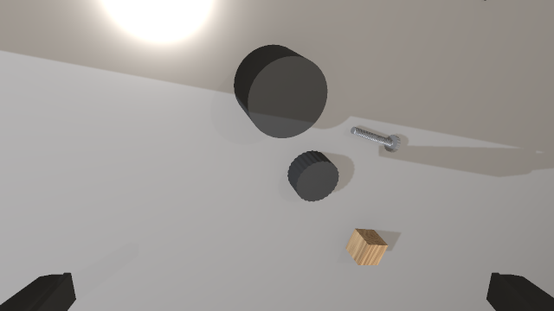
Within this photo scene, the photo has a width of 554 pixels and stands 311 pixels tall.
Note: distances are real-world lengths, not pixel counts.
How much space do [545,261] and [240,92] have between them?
45.2cm

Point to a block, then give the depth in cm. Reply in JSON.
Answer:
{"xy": [366, 247], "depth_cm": 27.3}

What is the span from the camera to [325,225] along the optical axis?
0.274 m

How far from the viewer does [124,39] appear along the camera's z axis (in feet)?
0.557

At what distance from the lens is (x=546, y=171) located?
0.346 m

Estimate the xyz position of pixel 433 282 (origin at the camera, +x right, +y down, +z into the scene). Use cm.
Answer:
(15.9, 13.0, 36.7)

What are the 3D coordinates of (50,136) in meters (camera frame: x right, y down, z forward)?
(-0.111, -0.010, 0.178)

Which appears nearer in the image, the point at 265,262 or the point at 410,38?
the point at 410,38

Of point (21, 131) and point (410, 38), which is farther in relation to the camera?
point (410, 38)

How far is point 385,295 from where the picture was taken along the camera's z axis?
1.141 feet

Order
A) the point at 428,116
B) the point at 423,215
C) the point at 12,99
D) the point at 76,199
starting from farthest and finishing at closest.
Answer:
the point at 423,215 > the point at 428,116 > the point at 76,199 > the point at 12,99

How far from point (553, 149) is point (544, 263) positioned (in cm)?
18.4

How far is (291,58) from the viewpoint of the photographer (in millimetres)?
173

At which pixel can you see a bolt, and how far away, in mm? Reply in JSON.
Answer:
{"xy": [388, 142], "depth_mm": 247}

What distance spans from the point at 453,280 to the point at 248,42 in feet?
1.096

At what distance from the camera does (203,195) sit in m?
0.225

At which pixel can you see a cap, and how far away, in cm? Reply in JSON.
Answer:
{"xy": [280, 91], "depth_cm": 17.9}

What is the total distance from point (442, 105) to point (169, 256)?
0.216 m

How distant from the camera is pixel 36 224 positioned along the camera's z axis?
7.72 inches

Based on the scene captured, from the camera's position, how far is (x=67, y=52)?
0.164 m
